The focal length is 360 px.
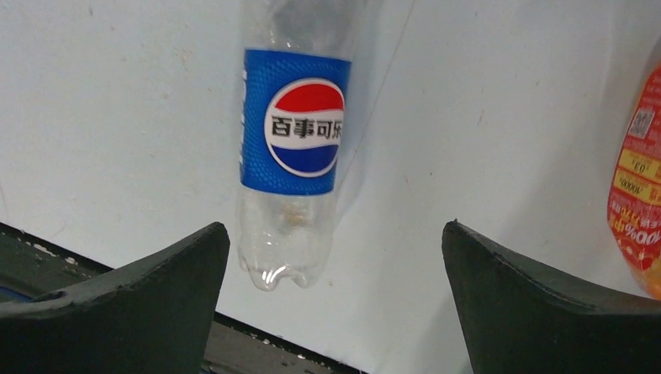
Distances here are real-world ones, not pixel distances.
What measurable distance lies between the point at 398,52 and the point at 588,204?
167 millimetres

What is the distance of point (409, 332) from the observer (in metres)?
0.297

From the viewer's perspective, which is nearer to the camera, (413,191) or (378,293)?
(413,191)

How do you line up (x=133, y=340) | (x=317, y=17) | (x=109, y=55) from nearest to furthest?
(x=133, y=340)
(x=317, y=17)
(x=109, y=55)

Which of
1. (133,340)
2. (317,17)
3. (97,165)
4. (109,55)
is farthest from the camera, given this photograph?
(97,165)

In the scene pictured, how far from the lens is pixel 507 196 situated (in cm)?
24.8

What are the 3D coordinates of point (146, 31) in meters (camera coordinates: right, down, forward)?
(-0.120, -0.102, 0.237)

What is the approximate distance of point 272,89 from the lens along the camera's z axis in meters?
0.188

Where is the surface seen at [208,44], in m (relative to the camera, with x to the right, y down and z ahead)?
(-0.080, -0.093, 0.235)

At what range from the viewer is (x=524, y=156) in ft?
0.781

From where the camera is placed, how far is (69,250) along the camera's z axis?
30.4cm

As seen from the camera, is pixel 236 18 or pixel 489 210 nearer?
pixel 236 18

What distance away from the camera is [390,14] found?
0.218 metres

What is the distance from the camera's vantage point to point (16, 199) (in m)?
0.292

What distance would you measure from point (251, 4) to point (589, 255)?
28.9 cm

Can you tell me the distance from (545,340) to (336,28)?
202mm

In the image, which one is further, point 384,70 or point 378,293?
point 378,293

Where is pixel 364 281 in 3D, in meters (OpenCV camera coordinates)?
(0.027, 0.074, 0.284)

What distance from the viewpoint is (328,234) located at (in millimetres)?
273

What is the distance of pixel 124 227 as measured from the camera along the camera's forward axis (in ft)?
0.954

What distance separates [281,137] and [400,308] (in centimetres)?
17.7

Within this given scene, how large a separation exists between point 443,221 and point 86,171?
271 millimetres

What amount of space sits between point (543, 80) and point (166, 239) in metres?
0.294
